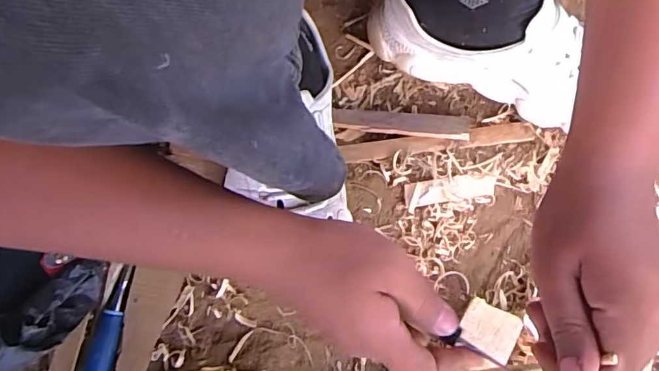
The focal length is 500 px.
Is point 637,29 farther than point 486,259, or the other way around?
point 486,259

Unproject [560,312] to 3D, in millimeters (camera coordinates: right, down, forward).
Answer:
(117, 64, 244)

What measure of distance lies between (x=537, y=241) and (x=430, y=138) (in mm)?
247

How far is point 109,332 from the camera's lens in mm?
478

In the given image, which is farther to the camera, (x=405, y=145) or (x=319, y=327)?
(x=405, y=145)

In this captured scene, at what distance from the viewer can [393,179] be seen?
19.77 inches

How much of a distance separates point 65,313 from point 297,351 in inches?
8.29

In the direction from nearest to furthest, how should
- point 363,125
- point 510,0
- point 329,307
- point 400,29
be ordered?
point 329,307 < point 510,0 < point 400,29 < point 363,125

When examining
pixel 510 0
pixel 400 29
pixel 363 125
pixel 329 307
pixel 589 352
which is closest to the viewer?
pixel 589 352

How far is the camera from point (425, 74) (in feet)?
1.616

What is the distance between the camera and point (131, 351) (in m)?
0.479

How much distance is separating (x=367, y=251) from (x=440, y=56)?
252mm

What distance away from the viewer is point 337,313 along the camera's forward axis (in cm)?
28.8

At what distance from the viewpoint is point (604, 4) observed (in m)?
0.250

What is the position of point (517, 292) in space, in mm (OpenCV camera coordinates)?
(189, 108, 487)

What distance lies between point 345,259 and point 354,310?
1.18 inches

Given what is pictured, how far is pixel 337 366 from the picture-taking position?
1.577 ft

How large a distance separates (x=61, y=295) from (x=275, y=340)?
0.192m

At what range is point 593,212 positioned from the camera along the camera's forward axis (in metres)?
0.247

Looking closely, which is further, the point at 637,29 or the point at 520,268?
the point at 520,268

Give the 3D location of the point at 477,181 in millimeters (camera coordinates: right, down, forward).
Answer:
(149, -4, 489)

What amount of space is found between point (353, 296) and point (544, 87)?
11.72 inches

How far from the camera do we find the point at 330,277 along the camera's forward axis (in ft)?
0.940
